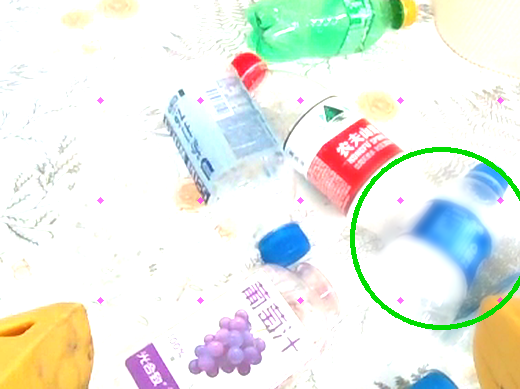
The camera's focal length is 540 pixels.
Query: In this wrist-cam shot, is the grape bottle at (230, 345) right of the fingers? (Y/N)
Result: N
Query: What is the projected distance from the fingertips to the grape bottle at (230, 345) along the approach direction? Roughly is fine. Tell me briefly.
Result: Looks like 15cm.
